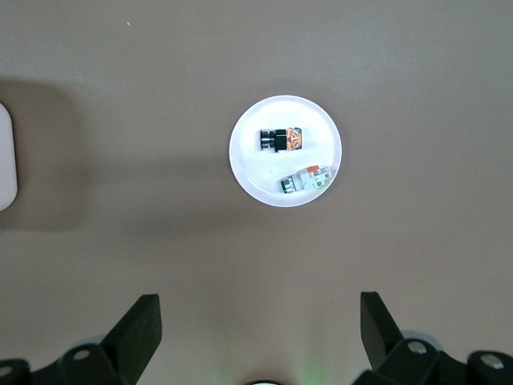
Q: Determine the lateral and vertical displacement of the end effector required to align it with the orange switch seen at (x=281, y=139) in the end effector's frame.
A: Right 1.2cm / up 7.3cm.
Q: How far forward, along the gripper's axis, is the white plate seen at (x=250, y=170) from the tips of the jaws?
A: ~41.6cm.
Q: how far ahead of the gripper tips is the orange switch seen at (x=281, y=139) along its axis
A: ~38.8cm.
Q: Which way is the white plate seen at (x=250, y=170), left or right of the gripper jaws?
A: Left.
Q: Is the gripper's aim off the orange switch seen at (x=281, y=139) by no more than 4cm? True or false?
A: False.
